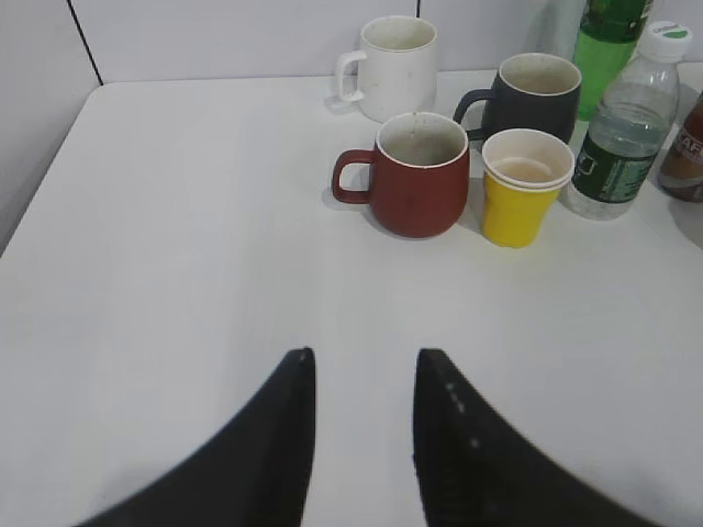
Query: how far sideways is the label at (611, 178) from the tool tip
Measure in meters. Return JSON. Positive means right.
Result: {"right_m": 0.214}
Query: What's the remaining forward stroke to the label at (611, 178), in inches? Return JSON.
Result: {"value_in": 13.8}
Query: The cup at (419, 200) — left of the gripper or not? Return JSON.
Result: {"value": false}
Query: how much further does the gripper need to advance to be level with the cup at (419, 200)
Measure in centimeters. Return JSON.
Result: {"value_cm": 32.7}
